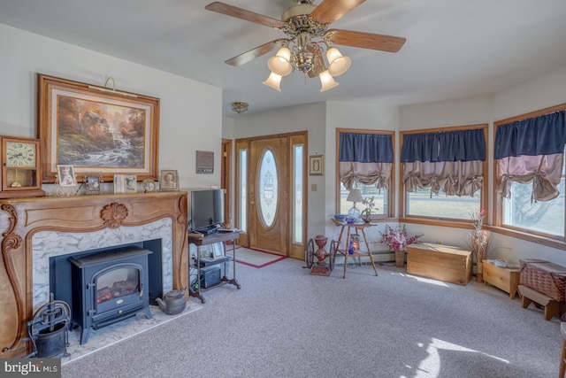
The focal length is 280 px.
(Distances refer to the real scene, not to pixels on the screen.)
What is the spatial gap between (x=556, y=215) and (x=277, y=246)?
377 cm

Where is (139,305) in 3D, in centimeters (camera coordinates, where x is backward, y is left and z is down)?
(-267, 136, 110)

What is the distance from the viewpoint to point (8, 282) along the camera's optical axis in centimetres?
208

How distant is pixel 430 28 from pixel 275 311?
2.90 metres

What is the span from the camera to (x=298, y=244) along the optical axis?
4.82 m

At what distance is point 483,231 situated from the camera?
3.88 meters

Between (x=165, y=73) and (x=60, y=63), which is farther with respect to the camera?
(x=165, y=73)

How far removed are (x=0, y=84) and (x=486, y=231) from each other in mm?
5482

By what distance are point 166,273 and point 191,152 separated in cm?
143

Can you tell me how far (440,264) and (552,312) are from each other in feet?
3.86

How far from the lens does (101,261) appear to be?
96.2 inches

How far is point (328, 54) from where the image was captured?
1896 millimetres

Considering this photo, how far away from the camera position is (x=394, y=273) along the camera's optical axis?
162 inches

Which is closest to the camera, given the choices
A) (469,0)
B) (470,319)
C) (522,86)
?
(469,0)

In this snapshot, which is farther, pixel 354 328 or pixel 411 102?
pixel 411 102

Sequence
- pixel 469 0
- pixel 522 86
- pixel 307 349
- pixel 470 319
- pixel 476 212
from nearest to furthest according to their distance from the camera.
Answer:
pixel 469 0 → pixel 307 349 → pixel 470 319 → pixel 522 86 → pixel 476 212

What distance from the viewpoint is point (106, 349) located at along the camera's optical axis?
2252 mm

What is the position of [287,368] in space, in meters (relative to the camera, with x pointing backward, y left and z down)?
(-2.03, -0.03, 1.29)

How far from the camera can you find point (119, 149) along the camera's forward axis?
2854mm

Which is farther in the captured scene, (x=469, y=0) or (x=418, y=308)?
(x=418, y=308)

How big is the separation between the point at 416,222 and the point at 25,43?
5.09m

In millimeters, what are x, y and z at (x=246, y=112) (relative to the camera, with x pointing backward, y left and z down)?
(-5203, 676, -1402)

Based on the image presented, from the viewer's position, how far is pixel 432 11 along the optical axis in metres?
2.01
